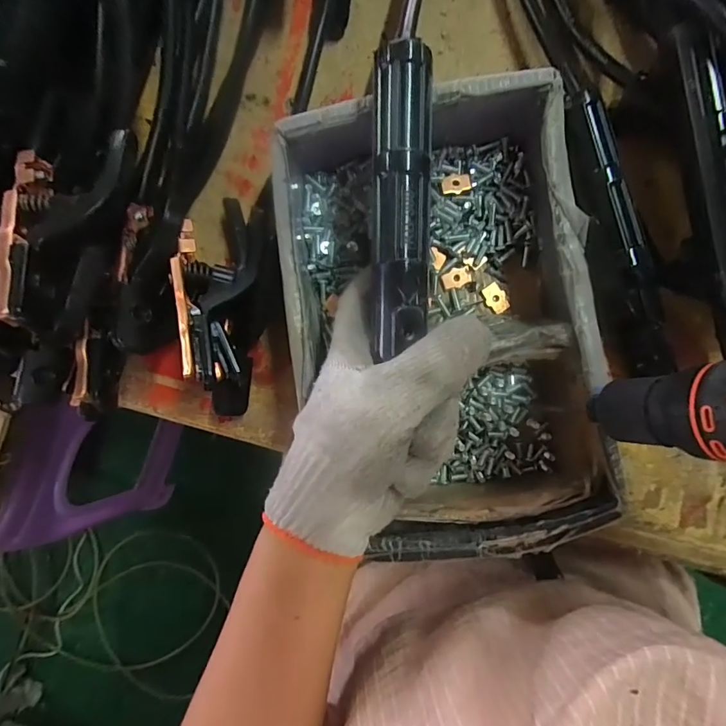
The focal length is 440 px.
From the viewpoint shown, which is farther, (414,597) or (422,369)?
(414,597)

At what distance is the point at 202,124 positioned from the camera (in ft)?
0.98

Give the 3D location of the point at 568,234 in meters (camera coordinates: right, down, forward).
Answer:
(0.117, -0.073, 0.251)

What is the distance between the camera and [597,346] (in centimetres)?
24.8

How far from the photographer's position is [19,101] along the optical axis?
0.770 ft

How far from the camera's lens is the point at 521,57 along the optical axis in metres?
0.31

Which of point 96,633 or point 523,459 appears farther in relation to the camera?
point 96,633

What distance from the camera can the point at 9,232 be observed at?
0.21 meters

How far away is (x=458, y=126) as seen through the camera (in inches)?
11.19

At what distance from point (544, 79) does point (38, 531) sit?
2.871 feet

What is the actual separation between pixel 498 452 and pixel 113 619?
1.25m

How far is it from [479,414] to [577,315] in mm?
88

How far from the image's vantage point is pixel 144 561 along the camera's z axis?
112.4 centimetres

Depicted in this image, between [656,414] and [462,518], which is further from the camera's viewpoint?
[462,518]

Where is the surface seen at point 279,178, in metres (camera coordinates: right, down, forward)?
(-0.045, -0.101, 0.240)

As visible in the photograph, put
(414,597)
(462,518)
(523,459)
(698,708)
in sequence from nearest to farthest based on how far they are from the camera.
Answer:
(698,708) → (462,518) → (523,459) → (414,597)

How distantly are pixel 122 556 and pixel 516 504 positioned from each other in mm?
1147

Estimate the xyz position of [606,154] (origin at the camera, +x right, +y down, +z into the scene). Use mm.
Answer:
(152, -130, 276)

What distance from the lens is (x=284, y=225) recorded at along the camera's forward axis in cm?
24.1

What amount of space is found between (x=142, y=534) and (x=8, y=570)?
0.39 m

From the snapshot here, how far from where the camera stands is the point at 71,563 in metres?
1.10

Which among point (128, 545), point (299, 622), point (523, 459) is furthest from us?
point (128, 545)

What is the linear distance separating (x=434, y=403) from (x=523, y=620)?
0.481 feet
